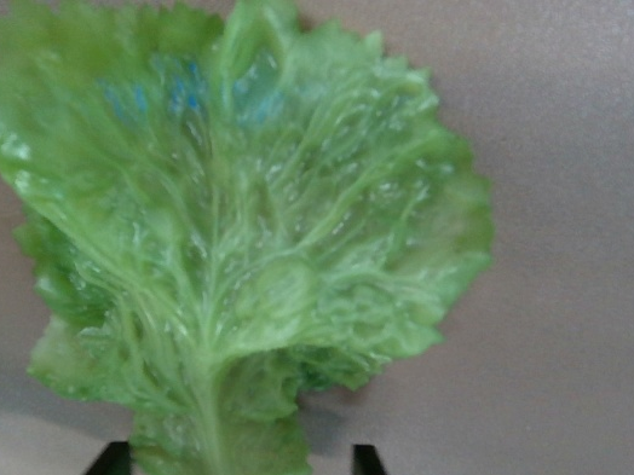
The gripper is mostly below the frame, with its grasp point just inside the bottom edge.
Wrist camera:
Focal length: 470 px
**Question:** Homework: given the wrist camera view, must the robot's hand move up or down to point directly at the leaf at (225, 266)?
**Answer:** Up, in the camera frame.

